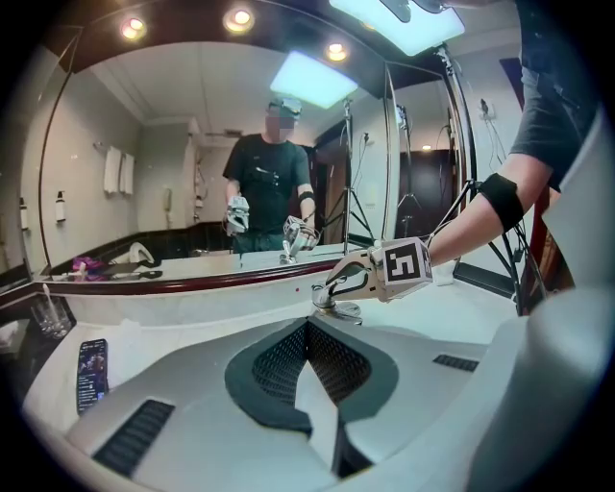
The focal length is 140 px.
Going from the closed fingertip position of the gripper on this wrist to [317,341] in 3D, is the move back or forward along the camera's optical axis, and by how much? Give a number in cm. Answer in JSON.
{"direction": "back", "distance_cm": 2.0}

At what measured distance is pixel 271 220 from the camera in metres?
0.932

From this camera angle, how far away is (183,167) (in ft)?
3.772

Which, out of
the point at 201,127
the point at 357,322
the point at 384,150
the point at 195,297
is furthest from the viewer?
the point at 201,127

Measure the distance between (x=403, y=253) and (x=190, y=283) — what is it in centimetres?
42.0

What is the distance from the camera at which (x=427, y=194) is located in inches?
27.36

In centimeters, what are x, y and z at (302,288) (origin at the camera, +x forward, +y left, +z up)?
(41.3, 0.9, -13.1)

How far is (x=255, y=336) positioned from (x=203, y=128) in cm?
220.9

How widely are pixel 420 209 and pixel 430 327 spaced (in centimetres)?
71.6

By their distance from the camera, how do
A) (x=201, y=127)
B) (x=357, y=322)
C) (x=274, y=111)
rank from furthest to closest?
(x=201, y=127), (x=274, y=111), (x=357, y=322)

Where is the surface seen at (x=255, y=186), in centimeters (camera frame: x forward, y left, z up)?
(83.3, 30.9, 35.3)

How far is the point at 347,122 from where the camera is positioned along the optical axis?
0.694 meters

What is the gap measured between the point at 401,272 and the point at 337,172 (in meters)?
1.704

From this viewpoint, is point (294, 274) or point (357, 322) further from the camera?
point (294, 274)

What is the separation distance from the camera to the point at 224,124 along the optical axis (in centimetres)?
132.2

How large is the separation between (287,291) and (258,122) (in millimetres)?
2032

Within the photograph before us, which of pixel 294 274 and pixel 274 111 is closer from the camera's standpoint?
pixel 294 274

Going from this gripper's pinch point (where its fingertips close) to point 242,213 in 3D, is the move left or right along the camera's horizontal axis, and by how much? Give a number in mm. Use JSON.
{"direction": "left", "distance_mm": 294}

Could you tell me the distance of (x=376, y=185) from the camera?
0.933 meters

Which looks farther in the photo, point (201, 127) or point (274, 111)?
point (201, 127)

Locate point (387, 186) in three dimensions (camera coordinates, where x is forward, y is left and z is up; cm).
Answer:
(86.9, -55.8, 38.8)

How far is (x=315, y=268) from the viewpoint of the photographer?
0.413 meters

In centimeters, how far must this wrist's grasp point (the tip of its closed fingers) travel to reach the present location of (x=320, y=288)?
22.4

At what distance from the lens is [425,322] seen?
1.042ft

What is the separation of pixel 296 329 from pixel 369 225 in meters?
1.051

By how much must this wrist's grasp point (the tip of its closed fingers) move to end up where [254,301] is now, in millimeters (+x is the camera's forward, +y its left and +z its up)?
(243, 141, -96)

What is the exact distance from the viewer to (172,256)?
127.5cm
